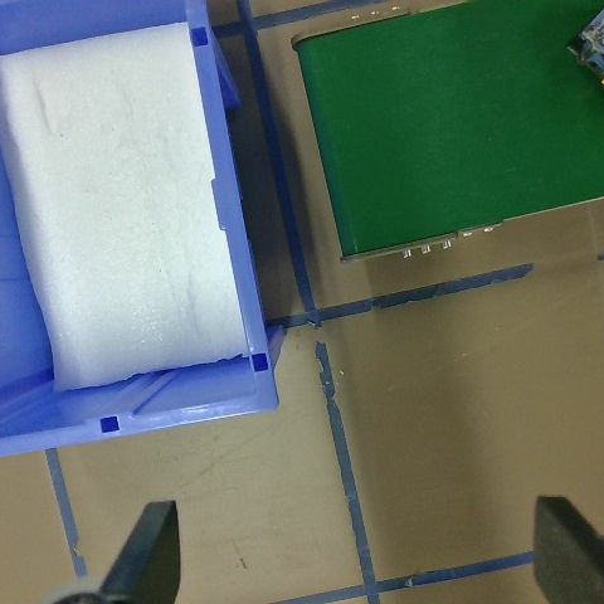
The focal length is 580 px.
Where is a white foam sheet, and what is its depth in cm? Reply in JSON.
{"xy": [103, 135], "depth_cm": 44.0}
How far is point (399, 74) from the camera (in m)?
0.397
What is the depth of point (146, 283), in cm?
44.8
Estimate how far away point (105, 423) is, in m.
0.345
